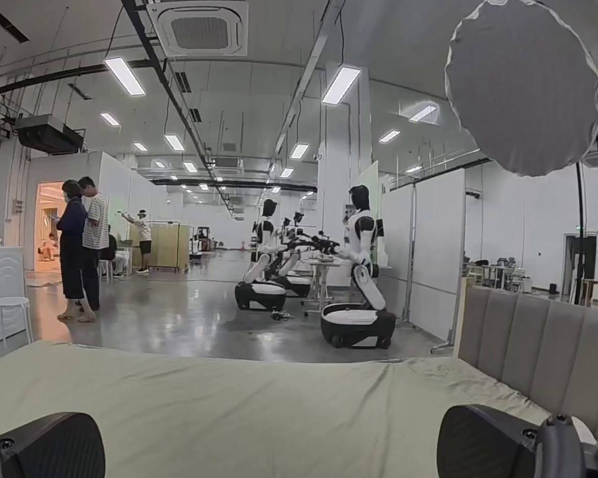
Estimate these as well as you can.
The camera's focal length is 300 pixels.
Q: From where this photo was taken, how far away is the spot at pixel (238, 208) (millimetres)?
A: 8416 millimetres
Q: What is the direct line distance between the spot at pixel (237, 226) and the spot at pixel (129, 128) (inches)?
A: 186.0 inches
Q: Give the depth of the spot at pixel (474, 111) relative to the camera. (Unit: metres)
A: 1.292 metres
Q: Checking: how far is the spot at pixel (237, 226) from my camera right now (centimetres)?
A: 840.2 centimetres
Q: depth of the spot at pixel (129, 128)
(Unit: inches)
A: 315.8 inches
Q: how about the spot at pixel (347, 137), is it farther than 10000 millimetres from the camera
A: no
